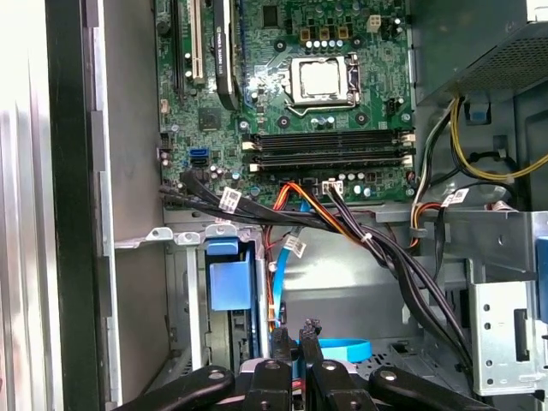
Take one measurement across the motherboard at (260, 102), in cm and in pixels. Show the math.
Actual size ≈ 24.2 cm
Edges: (159, 102), (410, 102)
Size in pixels = 410 - 159 = 251 px
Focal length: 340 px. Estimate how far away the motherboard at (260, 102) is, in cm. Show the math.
Distance from the camera = focal length * actual size / size in pixels = 340 * 24.2 / 251 = 32.8 cm
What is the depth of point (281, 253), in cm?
29.1
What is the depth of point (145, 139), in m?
0.287
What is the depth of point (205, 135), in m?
0.326
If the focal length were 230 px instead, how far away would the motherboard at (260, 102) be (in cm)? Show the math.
Distance from the camera = focal length * actual size / size in pixels = 230 * 24.2 / 251 = 22.2 cm
